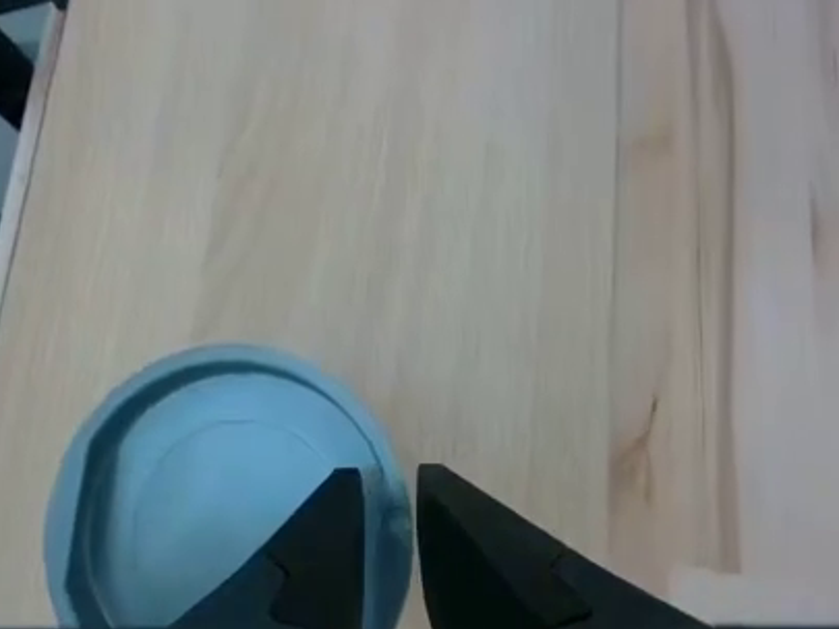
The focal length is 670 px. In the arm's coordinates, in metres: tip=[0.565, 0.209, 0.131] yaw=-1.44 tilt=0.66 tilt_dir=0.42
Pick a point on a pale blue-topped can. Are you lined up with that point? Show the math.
Pale blue-topped can: pixel (197, 507)
Spot straight below the gripper: (385, 495)
Error right in the picture ≈ -0.029 m
Error up in the picture ≈ -0.002 m
Picture right, in the arm's axes = (cos(yaw), sin(yaw)) = (cos(-1.44), sin(-1.44)) = (0.130, -0.991)
Picture up, in the arm's axes = (-sin(yaw), cos(yaw)) = (0.991, 0.130)
Move = error right · picture right + error up · picture up = -0.029 · (0.130, -0.991) + (-0.002) · (0.991, 0.130) = (-0.006, 0.028) m
New position = tip + move = (0.565, 0.209) + (-0.006, 0.028) = (0.559, 0.237) m
Distance to move = √((-0.006)² + 0.028²) = 0.029 m
Lined up (within 0.02 m)? 0.029 ≥ 0.02, so no
